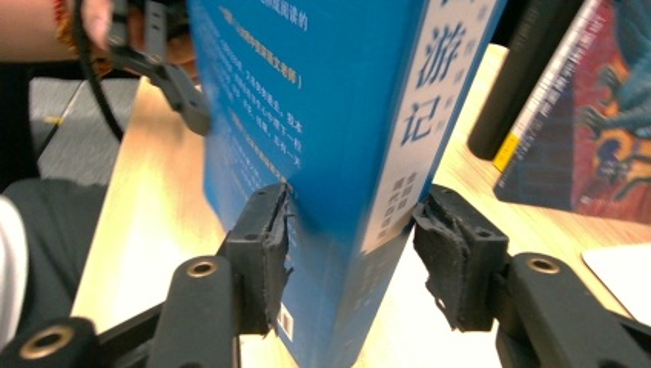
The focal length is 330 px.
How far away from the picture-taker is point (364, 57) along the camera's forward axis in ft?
0.203

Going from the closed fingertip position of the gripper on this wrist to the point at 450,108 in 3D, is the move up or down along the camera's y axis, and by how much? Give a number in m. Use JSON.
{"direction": "up", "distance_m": 0.023}

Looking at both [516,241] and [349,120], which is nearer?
[349,120]

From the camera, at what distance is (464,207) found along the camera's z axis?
0.084 metres

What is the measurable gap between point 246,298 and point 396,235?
45 mm

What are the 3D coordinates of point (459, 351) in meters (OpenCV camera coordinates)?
(0.080, 0.100, 0.196)

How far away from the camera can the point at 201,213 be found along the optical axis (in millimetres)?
254

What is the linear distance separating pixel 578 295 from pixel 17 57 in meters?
0.472

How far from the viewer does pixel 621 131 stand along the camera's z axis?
0.820ft

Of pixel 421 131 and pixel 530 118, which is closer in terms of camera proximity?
pixel 421 131

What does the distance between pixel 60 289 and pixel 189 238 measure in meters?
0.141

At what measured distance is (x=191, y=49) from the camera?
25.1 centimetres

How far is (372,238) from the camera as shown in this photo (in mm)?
86

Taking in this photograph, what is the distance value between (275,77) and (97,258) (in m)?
0.201

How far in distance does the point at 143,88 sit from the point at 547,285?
0.425m

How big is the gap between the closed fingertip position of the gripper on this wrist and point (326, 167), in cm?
3.2

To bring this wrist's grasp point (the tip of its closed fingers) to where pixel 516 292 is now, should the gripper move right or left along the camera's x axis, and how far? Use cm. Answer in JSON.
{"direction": "right", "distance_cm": 2.8}

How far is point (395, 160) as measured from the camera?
0.237 feet

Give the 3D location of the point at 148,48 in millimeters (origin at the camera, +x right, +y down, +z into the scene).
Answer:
(-103, -80, 194)

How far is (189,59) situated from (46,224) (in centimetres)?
22.0

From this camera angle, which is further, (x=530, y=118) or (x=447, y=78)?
(x=530, y=118)

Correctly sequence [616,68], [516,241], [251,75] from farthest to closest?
[516,241] > [616,68] > [251,75]

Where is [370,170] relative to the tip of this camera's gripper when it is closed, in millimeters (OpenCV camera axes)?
(1, -9, -41)

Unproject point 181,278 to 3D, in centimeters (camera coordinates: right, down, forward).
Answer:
(-2.7, 1.8, 6.2)

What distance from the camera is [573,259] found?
0.840 feet

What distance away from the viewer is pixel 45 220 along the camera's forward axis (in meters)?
0.321

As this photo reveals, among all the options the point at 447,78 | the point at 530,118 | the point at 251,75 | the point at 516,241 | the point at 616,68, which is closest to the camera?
the point at 447,78
